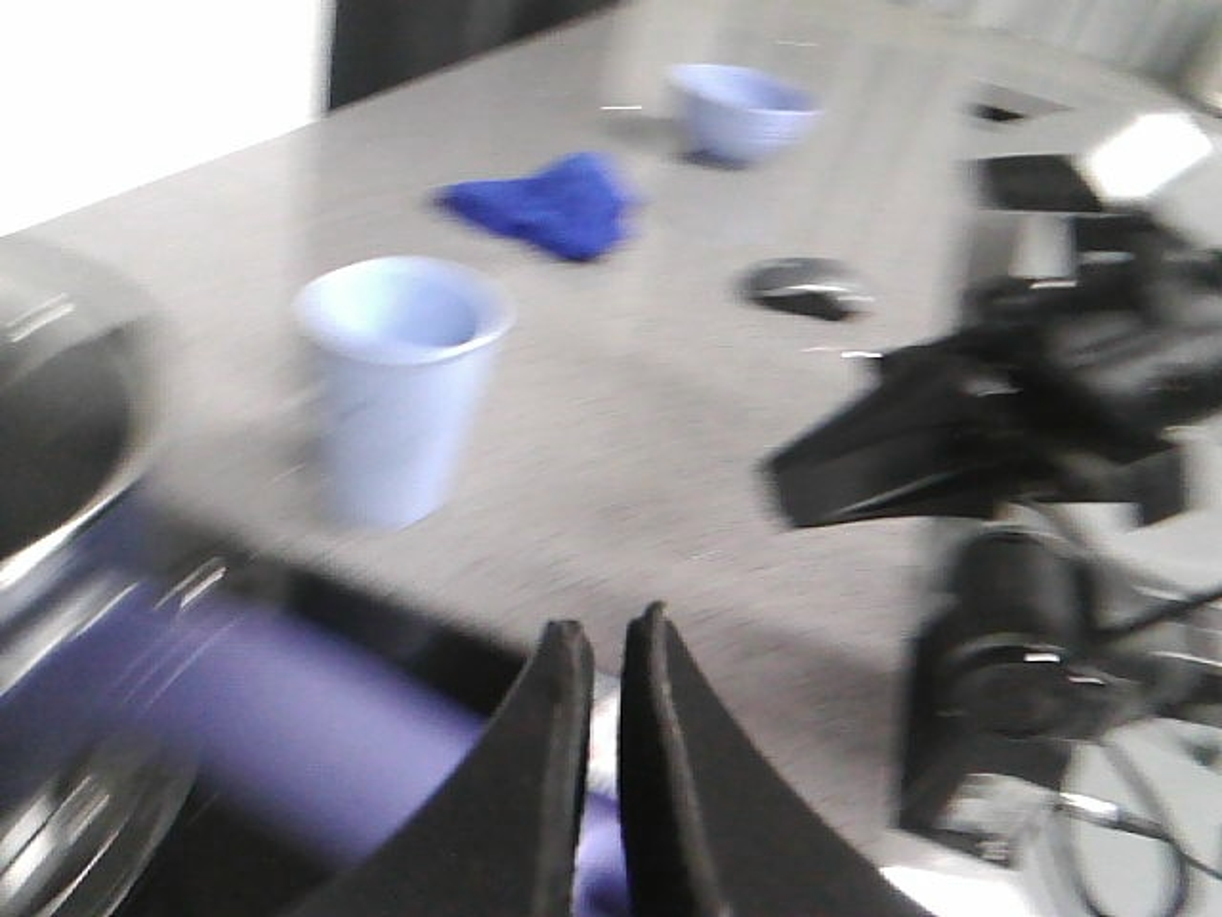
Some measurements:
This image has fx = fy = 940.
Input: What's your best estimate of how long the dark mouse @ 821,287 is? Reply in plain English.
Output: About 0.100 m, I think.
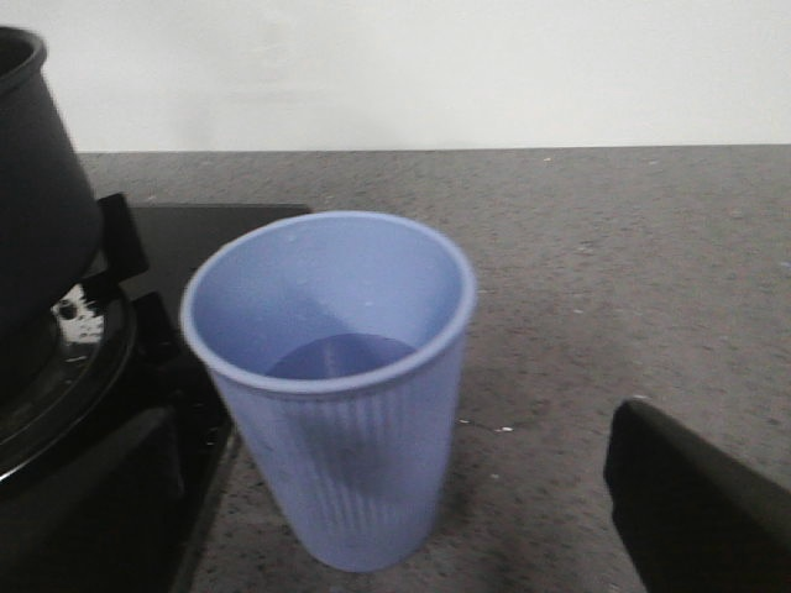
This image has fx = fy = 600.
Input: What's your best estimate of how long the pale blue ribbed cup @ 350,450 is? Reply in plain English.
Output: About 0.107 m, I think.
